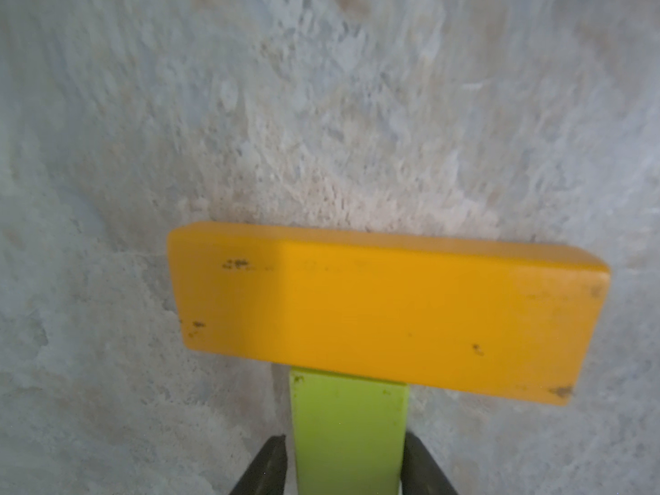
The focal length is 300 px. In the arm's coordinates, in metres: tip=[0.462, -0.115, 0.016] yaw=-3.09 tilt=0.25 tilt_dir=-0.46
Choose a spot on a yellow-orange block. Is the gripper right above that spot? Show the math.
Yellow-orange block: at (464, 315)
Going straight down, the gripper lands at: (345, 447)
Error right in the image ≈ 0.028 m
Error up in the image ≈ 0.053 m
Image right, in the arm's axes = (cos(yaw), sin(yaw)) = (cos(-3.09), sin(-3.09)) = (-0.999, -0.052)
Image up, in the arm's axes = (-sin(yaw), cos(yaw)) = (0.052, -0.999)
Move = error right * image right + error up * image up = 0.028 * (-0.999, -0.052) + 0.053 * (0.052, -0.999) = (-0.025, -0.054) m
Goal = tip + move = (0.462, -0.115) + (-0.025, -0.054) = (0.437, -0.169) m
Distance to move = sqrt((-0.025)^2 + (-0.054)^2) = 0.060 m
Lined up (within 0.02 m)? 0.060 >= 0.02, so no
